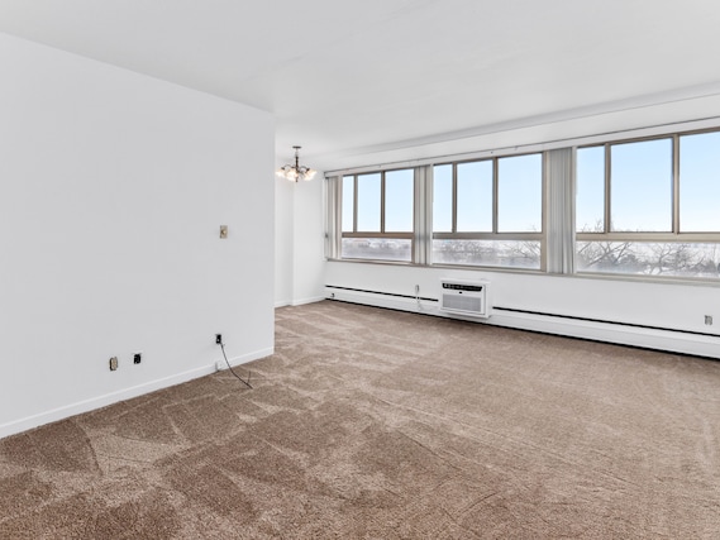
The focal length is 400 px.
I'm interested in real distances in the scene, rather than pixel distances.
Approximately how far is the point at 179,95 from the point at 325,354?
298 centimetres

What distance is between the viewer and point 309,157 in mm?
6878

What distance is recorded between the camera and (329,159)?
6941 millimetres

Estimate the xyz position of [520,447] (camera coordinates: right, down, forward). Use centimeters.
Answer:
(104, 115, 259)

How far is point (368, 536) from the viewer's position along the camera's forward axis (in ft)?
5.88

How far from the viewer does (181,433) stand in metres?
2.75

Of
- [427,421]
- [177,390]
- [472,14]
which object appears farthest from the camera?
[177,390]

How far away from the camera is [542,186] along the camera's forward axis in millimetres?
5797

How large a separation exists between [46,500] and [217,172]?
2.82 meters

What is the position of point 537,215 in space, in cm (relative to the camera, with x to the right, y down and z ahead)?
(261, -80, 589)

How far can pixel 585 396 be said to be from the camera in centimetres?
343

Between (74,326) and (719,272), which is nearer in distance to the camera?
(74,326)

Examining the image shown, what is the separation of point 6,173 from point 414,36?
289 cm

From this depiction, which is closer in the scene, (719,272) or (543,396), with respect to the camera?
(543,396)

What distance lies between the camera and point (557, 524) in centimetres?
188

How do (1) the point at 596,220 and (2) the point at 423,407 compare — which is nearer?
(2) the point at 423,407

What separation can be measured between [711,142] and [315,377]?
5.19 m

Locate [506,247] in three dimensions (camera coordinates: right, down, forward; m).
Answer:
(2.28, -0.35, 6.21)

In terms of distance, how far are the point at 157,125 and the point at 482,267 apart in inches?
193

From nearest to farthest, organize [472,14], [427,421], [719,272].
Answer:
[472,14], [427,421], [719,272]

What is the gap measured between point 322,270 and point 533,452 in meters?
6.27

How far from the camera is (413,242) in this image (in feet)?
23.7

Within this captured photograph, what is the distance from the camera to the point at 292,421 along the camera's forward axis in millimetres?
2913
